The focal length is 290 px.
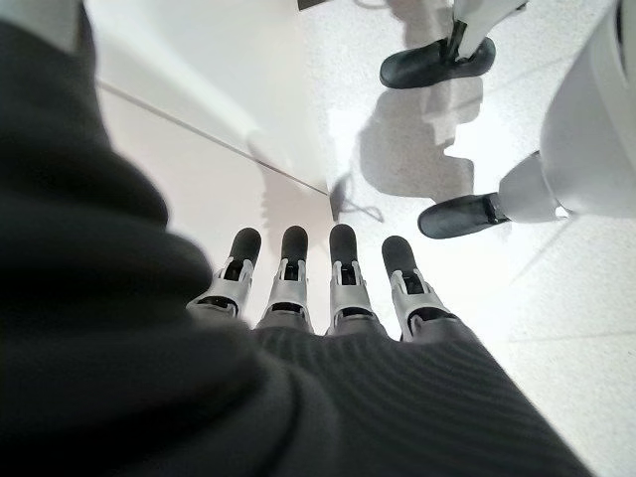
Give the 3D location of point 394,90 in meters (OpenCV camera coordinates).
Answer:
(0.175, -0.255, 0.501)

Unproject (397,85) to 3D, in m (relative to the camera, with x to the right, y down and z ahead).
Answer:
(0.176, -0.255, 0.485)

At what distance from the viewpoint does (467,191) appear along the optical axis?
1.540ft

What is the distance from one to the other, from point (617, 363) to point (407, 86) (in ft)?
1.705

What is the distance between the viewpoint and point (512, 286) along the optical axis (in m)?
0.451

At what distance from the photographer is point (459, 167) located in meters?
0.473

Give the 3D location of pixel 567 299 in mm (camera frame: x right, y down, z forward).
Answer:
(408, 87, 428)

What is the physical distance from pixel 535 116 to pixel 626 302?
0.981 ft

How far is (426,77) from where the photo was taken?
46.9cm

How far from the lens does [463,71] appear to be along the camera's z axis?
1.493 ft

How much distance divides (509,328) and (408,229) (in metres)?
0.213

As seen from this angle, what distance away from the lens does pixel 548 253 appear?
17.17 inches

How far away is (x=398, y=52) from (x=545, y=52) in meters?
0.216

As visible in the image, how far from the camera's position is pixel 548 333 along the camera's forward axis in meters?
0.436

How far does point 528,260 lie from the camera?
0.444 m

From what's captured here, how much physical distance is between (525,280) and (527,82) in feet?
0.992

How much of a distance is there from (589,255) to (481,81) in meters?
0.307

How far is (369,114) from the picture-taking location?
20.18 inches
